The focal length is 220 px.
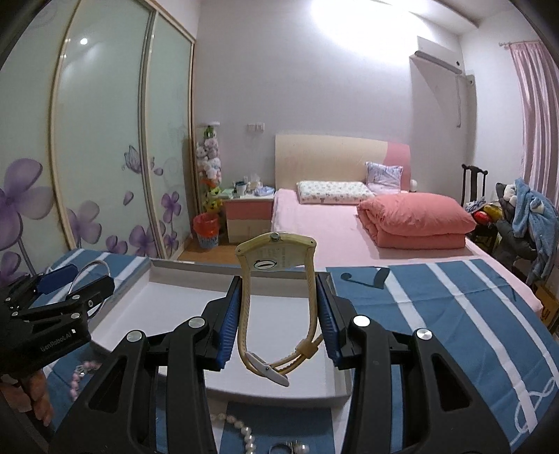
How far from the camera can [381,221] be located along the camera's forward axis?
1.10m

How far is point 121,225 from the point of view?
3.559 ft

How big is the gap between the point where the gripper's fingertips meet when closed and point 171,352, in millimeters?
82

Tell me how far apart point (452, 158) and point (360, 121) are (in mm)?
1372

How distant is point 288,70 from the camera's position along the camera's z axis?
69.55 inches

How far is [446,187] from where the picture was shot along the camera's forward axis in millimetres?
2109

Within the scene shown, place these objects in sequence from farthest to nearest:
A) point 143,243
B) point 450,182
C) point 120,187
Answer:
point 450,182 > point 143,243 > point 120,187

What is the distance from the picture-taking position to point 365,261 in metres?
0.99

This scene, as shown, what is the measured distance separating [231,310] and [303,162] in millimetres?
2093

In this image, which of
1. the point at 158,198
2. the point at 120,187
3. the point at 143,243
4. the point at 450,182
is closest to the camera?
the point at 120,187

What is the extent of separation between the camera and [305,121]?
6.447 ft

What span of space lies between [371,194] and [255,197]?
102.6 centimetres

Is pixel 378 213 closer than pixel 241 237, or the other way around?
pixel 378 213

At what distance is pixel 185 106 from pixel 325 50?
5.154 feet

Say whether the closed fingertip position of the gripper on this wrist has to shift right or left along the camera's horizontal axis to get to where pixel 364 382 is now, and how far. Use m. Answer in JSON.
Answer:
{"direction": "right", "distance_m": 0.023}

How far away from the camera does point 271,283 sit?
33.4cm

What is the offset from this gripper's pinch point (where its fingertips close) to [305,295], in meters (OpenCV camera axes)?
(0.037, 0.070, 0.192)

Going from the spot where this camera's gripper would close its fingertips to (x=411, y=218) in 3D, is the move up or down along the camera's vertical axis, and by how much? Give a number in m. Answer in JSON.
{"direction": "up", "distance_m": 0.082}

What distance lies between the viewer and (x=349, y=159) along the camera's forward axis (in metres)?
2.02

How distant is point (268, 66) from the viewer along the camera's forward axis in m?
1.76

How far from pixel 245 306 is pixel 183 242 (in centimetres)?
207.7

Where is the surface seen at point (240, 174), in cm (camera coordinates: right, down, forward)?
(-41.6, -54.4, 217.5)

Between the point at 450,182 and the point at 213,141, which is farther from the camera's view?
the point at 450,182

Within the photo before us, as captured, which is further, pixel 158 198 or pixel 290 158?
pixel 290 158

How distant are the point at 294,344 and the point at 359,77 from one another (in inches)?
95.41

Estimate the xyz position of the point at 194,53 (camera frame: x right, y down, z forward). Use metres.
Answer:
(-0.950, -1.912, 1.667)

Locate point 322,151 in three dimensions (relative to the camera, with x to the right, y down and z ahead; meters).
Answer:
(0.420, -0.739, 2.012)
